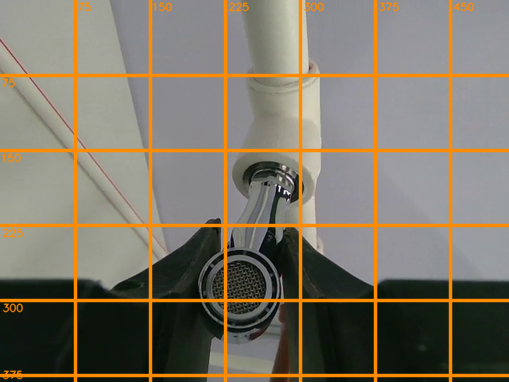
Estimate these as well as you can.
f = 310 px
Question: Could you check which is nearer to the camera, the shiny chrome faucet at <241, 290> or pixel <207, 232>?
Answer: shiny chrome faucet at <241, 290>

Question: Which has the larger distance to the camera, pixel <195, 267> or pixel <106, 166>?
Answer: pixel <106, 166>

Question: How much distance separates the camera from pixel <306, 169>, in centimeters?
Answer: 13.4

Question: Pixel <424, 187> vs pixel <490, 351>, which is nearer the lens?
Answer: pixel <490, 351>

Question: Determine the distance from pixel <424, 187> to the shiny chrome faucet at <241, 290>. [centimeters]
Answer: 60.5

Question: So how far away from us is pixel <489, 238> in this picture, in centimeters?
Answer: 61.9

